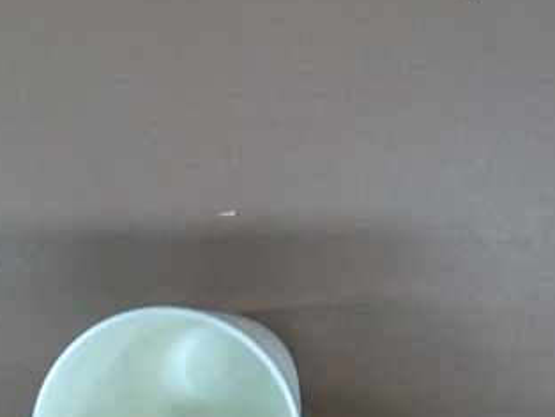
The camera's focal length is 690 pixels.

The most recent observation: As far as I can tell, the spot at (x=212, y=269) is 270 millimeters from the camera.
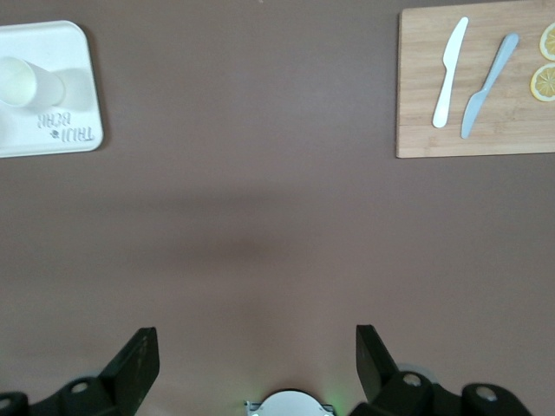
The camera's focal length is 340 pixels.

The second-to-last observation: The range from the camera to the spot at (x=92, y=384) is 218 millimeters.
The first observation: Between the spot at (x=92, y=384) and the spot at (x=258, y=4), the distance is 154 millimeters.
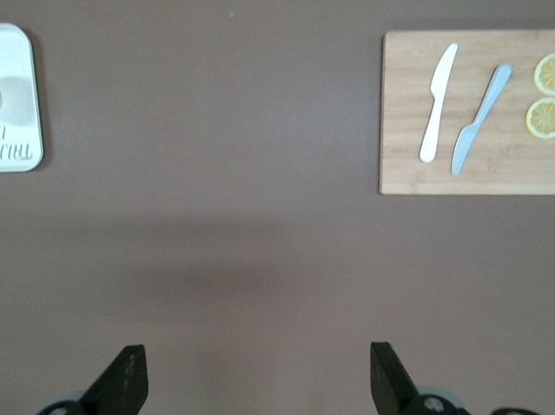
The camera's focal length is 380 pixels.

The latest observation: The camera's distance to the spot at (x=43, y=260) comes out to 630 millimeters.
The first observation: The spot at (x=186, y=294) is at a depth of 271 millimeters.
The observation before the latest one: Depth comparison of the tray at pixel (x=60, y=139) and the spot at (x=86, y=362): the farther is the spot at (x=86, y=362).
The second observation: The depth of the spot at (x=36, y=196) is 651 millimeters.
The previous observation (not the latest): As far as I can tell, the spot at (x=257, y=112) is 595 millimeters from the camera.
